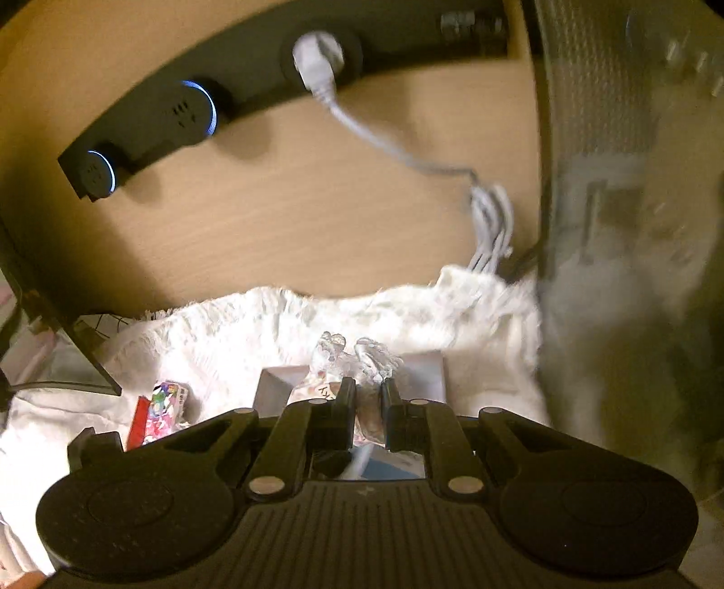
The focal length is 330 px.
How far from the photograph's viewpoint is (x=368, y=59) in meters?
0.211

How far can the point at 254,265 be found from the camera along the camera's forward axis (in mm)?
382

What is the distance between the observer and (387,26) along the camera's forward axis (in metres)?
0.185

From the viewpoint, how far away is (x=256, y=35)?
0.628 feet

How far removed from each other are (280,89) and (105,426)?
0.556 m

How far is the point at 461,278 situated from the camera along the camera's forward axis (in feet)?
1.062

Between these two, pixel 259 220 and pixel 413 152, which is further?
pixel 259 220

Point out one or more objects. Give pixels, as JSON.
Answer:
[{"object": "crinkled clear wrapper", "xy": [358, 358]}]

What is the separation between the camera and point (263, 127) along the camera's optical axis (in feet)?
0.876

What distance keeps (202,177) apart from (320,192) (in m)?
0.127

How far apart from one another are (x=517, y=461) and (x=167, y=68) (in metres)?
0.353

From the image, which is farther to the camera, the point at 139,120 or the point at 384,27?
the point at 139,120

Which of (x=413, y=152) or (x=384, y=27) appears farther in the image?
(x=413, y=152)

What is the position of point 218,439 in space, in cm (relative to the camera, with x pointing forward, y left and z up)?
(7.1, 3.5, -3.0)

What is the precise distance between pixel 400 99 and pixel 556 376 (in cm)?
26.8

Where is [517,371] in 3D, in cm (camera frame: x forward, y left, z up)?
(28.5, -13.6, -5.4)

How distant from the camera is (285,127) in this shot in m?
0.266

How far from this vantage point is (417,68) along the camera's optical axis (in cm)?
22.1
